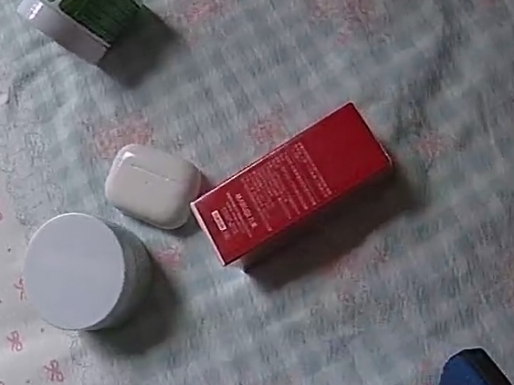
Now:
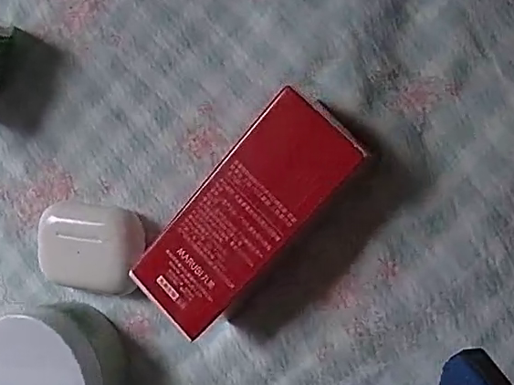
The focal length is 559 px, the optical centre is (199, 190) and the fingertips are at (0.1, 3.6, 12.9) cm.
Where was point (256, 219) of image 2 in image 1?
[302, 186]
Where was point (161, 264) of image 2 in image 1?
[219, 202]
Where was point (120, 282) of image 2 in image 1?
[171, 215]
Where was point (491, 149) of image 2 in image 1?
[474, 193]
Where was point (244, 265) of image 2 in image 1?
[284, 216]
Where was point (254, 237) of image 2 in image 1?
[297, 198]
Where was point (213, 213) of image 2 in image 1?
[271, 174]
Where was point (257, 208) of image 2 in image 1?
[305, 178]
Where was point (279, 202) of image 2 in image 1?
[323, 178]
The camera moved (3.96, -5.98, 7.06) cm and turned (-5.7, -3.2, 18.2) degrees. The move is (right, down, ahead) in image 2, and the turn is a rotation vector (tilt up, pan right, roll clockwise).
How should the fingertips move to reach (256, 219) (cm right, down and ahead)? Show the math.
Same point in image 1: (302, 186)
Lens distortion: small
With the camera's turn undone = (302, 186) rotated by (5.7, 3.2, -18.2) degrees = (320, 93)
Parallax in y = 93 - 219 = -126 px
Pixels from centre = 93 - 190 = -97 px
Depth = (focal length · move down - pixels from centre · move ahead) / parallax = (559 · (-5.98) - (-97) · 7.06) / (-126) = (-3342.82 - (-684.82)) / (-126) = -2658 / (-126) = 21.1 cm
Right of the camera = (x - centre x) · depth / focal length = (256 - 199) · 21.1 / 559 = 2.2 cm
Down from the camera = (y - centre y) · depth / focal length = (219 - 190) · 21.1 / 559 = 1.1 cm
From the fingertips = (right, down, depth) - fingertips = (2.2, 1.1, 21.1) - (0.1, 3.6, 12.9) = (2.1, -2.5, 8.2) cm
Between the fingers? no
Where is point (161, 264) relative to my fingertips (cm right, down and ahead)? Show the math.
Same point in image 1: (219, 202)
Lens distortion: small
With the camera's turn undone = (219, 202) rotated by (5.7, 3.2, -18.2) degrees = (244, 135)
Parallax in y = 135 - 264 = -129 px
Pixels from centre = 135 - 190 = -55 px
Depth = (focal length · move down - pixels from centre · move ahead) / parallax = (559 · (-5.98) - (-55) · 7.06) / (-129) = (-3342.82 - (-388.3)) / (-129) = -2954.52 / (-129) = 22.9 cm
Right of the camera = (x - centre x) · depth / focal length = (161 - 199) · 22.9 / 559 = -1.6 cm
Down from the camera = (y - centre y) · depth / focal length = (264 - 190) · 22.9 / 559 = 3.0 cm
From the fingertips = (right, down, depth) - fingertips = (-1.6, 3.0, 22.9) - (0.1, 3.6, 12.9) = (-1.7, -0.6, 10.0) cm
Between the fingers? no
